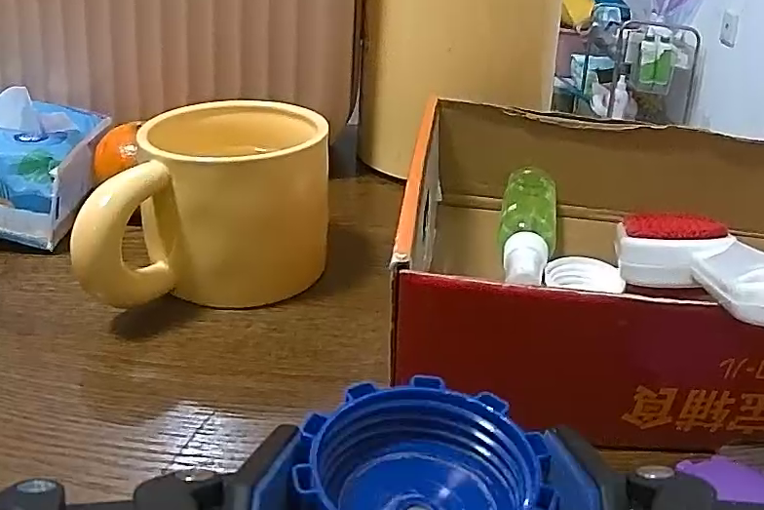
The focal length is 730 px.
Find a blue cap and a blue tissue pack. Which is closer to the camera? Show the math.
Blue cap: at (422, 490), depth ≈ 14.6 cm
Blue tissue pack: at (11, 178), depth ≈ 34.8 cm
Compare the depths: 14.6 < 34.8
Answer: blue cap
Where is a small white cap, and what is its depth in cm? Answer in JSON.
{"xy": [525, 253], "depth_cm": 35.5}
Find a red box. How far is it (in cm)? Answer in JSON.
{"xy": [638, 372], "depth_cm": 24.6}
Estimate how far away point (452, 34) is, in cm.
45.1
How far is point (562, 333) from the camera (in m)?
0.240
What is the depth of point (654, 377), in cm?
24.8
